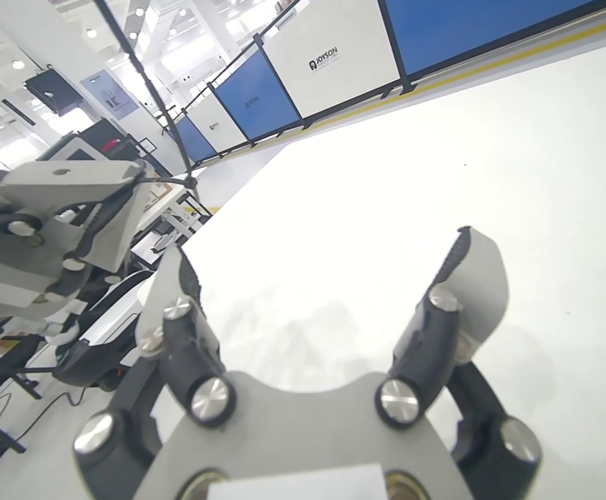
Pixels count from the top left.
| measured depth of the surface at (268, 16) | 5.18m |
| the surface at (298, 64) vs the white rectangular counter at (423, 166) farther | the surface at (298, 64) |
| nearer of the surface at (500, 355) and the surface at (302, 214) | the surface at (500, 355) |
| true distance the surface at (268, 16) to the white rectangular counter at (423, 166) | 7.19m |
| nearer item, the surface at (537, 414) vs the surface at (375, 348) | the surface at (537, 414) |
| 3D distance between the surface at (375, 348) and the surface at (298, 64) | 3.17m |
